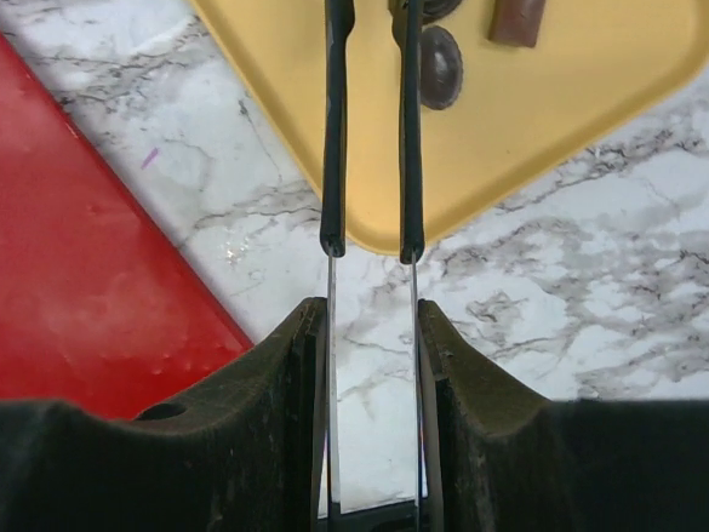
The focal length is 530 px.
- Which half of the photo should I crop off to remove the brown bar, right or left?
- Right.
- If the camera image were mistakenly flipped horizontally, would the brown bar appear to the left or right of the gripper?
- Left.
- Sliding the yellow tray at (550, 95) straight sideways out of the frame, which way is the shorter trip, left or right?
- Right.
